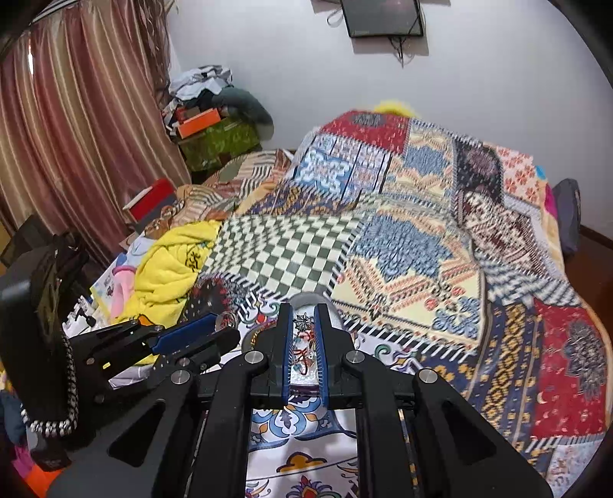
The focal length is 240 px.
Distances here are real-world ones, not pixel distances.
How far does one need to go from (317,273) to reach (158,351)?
0.642 feet

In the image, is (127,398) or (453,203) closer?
(127,398)

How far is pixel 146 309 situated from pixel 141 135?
158.7 cm

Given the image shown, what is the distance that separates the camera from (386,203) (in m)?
0.388

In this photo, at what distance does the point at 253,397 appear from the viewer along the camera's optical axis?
0.065 m

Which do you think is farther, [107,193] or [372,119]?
[107,193]

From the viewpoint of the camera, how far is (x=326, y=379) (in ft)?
0.235

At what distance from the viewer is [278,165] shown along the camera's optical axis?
97.7 centimetres

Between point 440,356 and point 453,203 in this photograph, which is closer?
point 440,356

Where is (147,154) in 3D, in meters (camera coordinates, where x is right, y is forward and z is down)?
(-1.144, 1.408, -0.742)

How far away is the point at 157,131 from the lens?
4.560 feet

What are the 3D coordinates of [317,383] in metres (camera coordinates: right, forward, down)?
(0.015, 0.176, 0.108)

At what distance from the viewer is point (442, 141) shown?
0.515 metres

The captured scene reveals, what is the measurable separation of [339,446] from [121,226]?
6.039ft

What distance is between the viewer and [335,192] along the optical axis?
0.511m

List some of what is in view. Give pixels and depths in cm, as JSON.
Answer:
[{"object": "small star-shaped ornament", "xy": [302, 321], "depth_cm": 22.8}]

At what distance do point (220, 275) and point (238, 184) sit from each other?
0.757 meters

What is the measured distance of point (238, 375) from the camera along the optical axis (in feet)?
0.225
